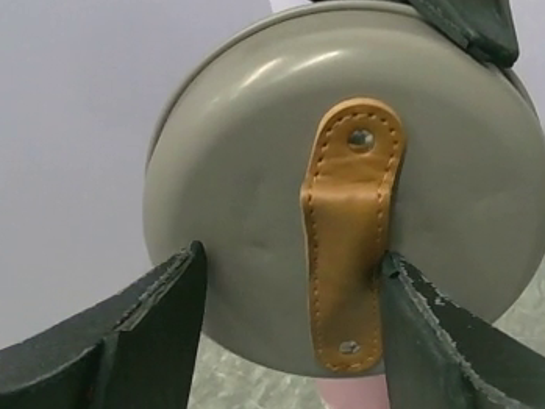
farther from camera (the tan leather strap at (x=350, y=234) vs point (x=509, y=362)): the tan leather strap at (x=350, y=234)
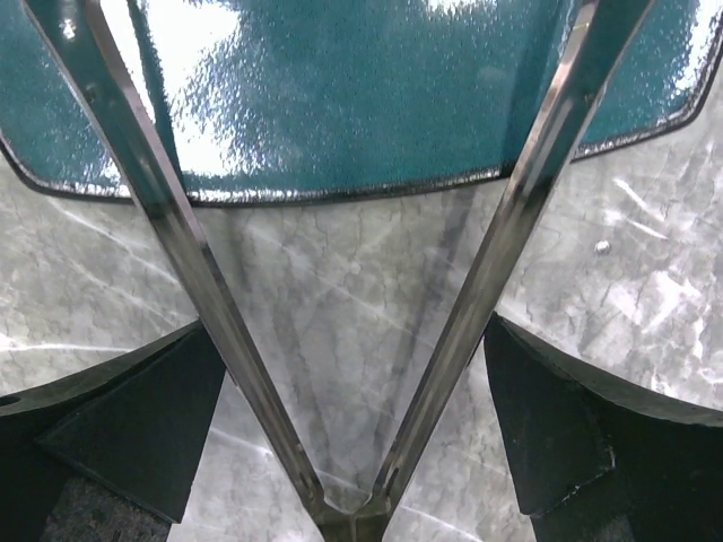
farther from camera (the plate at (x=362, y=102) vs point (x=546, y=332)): point (x=546, y=332)
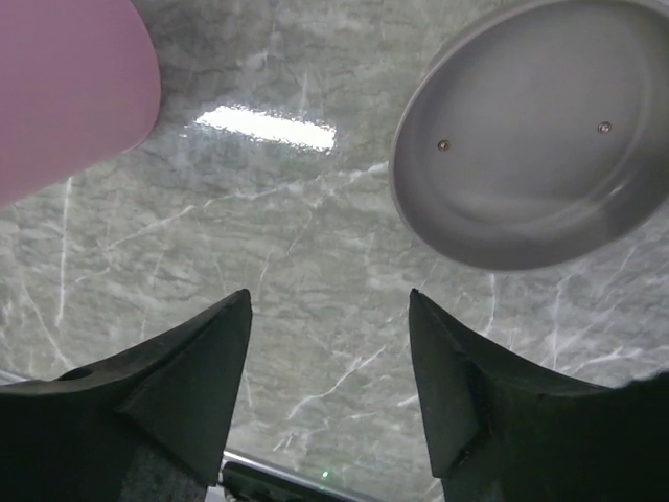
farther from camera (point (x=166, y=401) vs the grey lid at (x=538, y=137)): the grey lid at (x=538, y=137)
